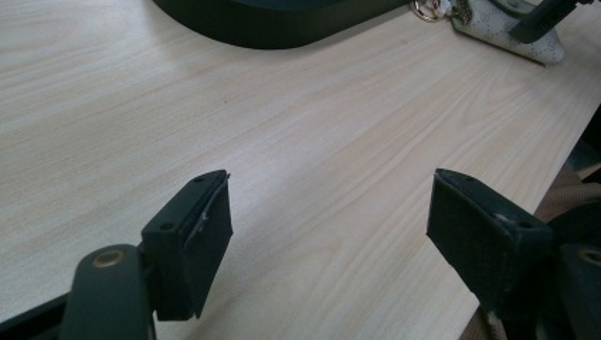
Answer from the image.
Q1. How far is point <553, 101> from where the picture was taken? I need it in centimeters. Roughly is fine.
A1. 27cm

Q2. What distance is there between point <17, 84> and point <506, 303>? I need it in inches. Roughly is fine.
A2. 8in

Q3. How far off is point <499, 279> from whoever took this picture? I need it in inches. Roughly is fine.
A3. 3in

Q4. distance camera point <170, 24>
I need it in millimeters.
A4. 185mm

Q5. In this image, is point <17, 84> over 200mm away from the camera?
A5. no

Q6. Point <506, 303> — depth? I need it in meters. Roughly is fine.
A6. 0.07m

